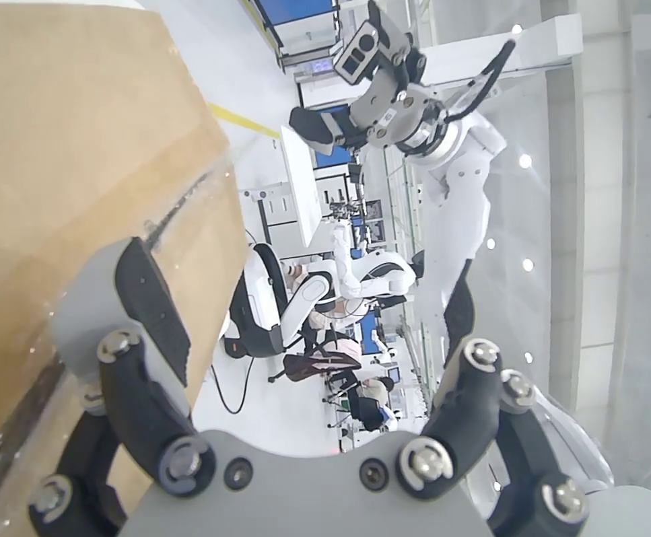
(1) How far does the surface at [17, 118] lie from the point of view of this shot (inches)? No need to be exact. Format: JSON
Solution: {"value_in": 4}
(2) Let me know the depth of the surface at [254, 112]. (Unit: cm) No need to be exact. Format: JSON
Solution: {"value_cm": 325}
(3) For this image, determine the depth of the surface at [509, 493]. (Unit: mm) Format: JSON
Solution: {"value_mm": 73}
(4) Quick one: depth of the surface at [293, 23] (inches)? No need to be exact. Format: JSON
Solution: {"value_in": 160}
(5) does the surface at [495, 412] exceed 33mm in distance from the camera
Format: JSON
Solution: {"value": true}
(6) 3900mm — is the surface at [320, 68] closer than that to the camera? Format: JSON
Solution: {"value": false}
